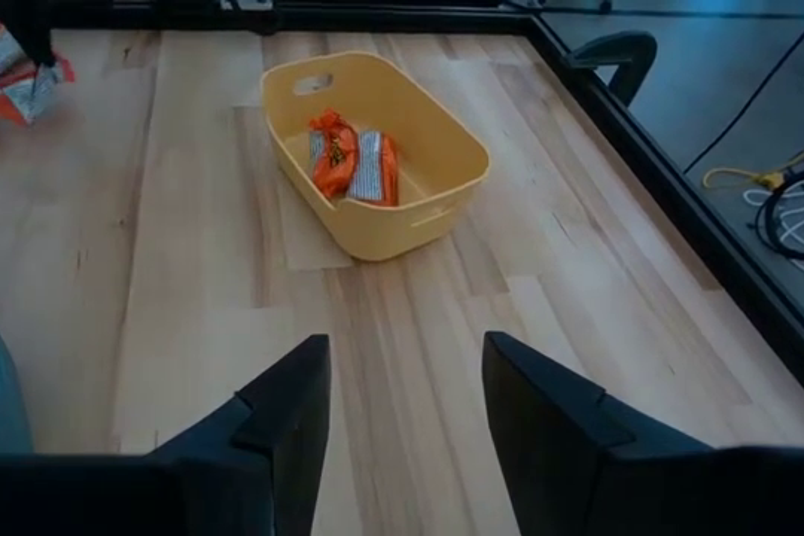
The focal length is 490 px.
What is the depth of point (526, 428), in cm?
8.0
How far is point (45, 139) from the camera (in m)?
0.35
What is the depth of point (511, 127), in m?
0.42
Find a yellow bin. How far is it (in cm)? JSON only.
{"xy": [369, 91], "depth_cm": 36.0}
